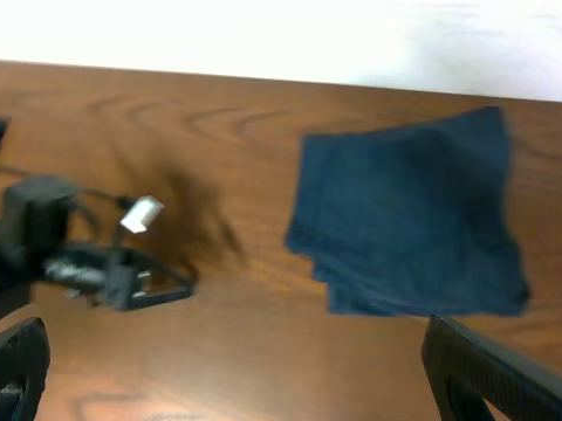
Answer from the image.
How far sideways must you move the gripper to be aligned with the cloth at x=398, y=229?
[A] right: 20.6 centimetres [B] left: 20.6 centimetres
[A]

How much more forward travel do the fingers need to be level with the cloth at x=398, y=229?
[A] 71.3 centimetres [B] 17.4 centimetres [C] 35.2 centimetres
[C]

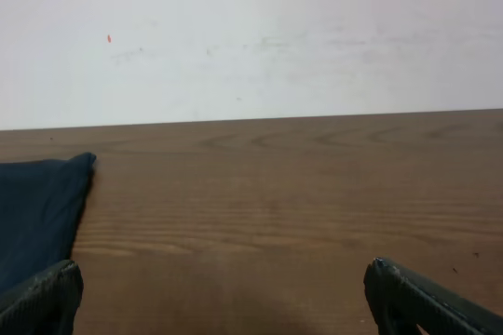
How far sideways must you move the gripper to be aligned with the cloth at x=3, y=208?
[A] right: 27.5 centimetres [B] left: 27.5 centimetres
[B]

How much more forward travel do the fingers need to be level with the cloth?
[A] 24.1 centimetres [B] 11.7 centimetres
[A]

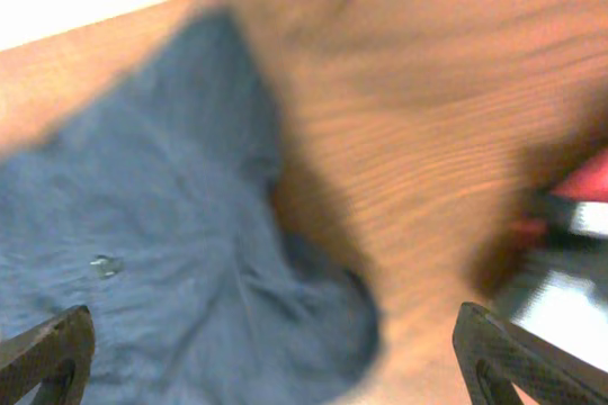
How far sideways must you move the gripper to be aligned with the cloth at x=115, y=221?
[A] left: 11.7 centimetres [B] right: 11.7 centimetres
[A]

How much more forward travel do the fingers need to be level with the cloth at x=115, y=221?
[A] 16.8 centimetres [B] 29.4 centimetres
[A]

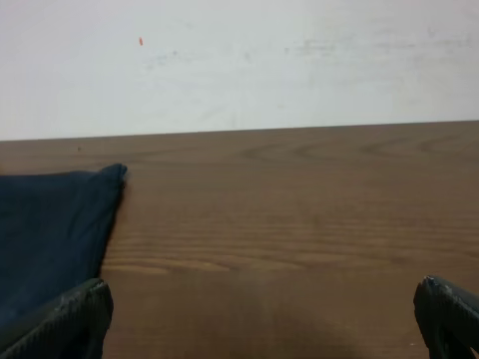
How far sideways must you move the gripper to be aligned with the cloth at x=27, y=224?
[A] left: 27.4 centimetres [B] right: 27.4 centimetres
[A]

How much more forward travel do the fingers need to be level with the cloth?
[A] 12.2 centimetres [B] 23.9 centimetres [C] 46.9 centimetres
[B]

